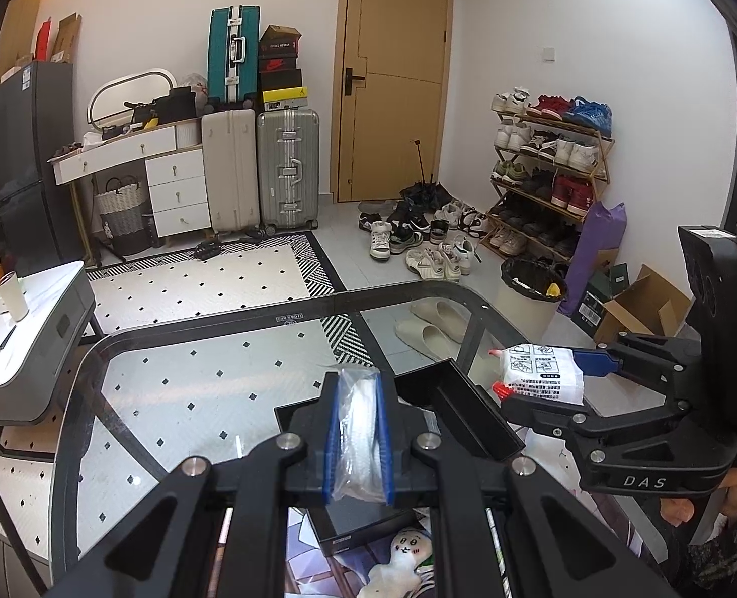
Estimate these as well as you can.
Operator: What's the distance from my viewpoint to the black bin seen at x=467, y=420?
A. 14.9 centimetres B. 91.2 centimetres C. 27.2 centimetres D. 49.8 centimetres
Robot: C
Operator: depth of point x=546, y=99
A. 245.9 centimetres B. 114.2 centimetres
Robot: B
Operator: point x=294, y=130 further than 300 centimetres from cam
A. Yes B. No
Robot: B
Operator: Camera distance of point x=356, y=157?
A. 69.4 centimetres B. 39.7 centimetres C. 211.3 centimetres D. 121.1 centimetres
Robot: C
